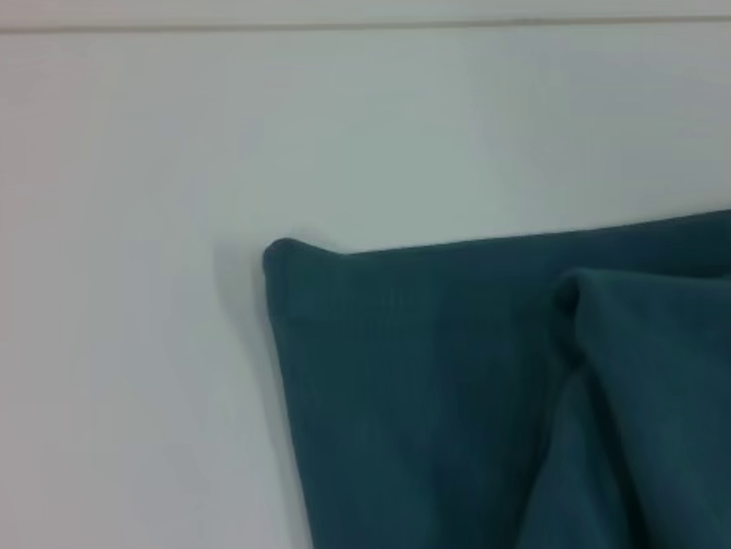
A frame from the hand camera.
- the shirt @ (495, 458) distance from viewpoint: 8.9 inches.
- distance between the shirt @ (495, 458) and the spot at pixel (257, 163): 4.1 inches.
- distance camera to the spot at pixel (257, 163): 10.7 inches.
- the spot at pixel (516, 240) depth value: 10.4 inches.
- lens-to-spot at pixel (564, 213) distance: 10.9 inches.
